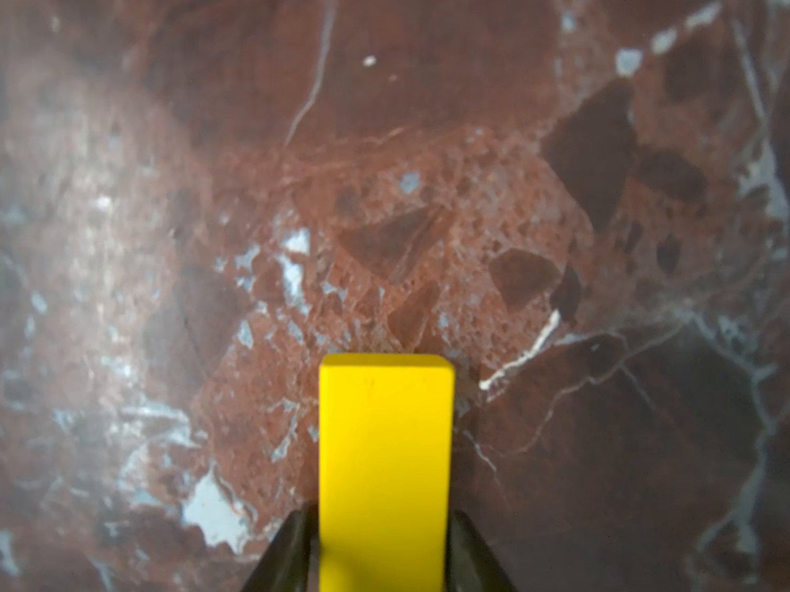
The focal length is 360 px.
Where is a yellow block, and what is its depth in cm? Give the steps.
Position in the image: (383, 394)
Edge pixels: (319, 495), (447, 496)
Size in pixels = √((447 - 319)² + (496 - 495)²) = 128 px
True size ≈ 2.9 cm
Distance = focal length × true size / size in pixels = 360 × 2.9 / 128 = 8.2 cm
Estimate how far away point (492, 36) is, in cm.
8.4
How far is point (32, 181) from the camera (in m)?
0.083
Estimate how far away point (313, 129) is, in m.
0.085
